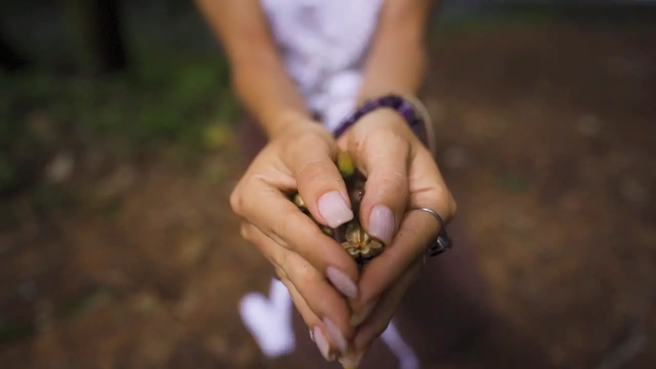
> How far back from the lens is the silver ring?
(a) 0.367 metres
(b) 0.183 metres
(a)
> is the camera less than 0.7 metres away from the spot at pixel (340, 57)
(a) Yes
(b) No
(a)
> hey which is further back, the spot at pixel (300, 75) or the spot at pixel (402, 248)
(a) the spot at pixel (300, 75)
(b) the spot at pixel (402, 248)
(a)
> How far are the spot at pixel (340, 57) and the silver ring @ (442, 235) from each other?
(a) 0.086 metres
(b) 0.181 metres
(b)
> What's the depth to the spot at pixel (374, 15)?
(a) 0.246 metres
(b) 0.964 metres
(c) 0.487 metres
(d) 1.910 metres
(c)
